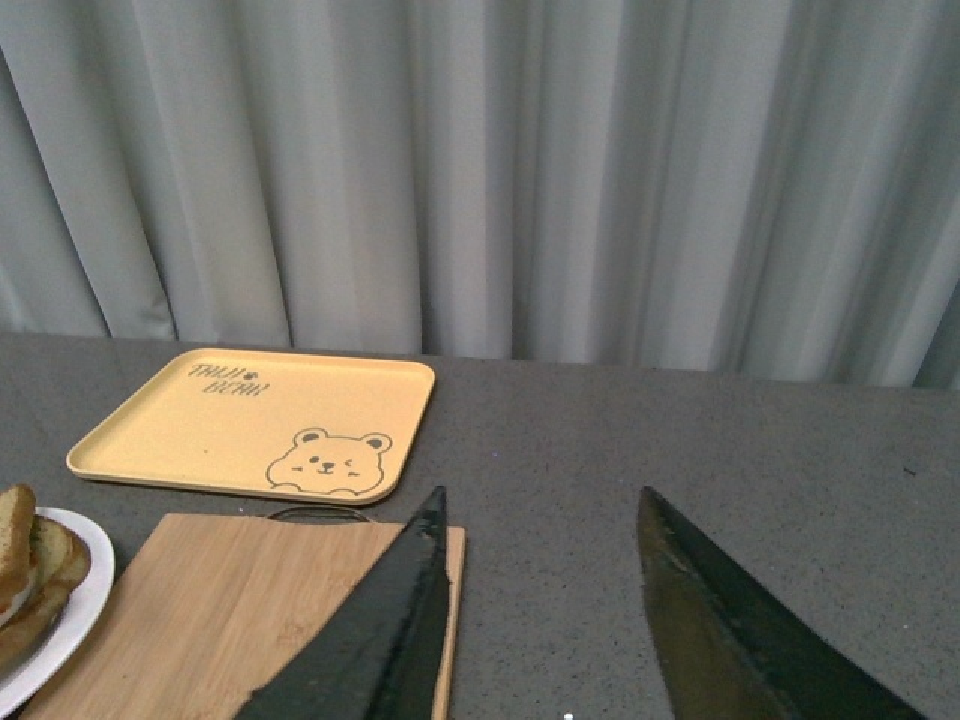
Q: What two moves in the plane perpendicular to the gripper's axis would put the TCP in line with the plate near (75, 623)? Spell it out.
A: left by twenty-seven centimetres, then down by twenty-six centimetres
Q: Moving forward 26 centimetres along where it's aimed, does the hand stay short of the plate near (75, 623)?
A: no
